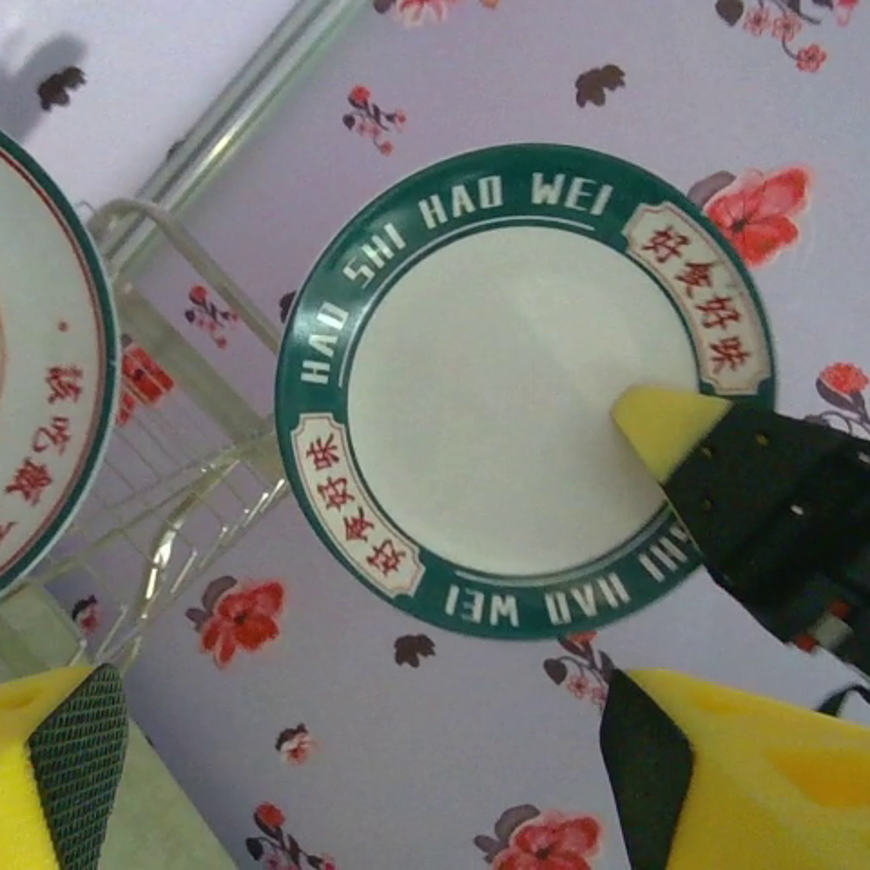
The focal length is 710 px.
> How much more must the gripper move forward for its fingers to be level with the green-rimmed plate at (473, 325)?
0.186 m
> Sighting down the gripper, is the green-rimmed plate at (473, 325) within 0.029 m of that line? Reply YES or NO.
NO
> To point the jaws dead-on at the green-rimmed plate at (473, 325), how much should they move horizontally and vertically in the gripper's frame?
right 0.040 m, down 0.022 m
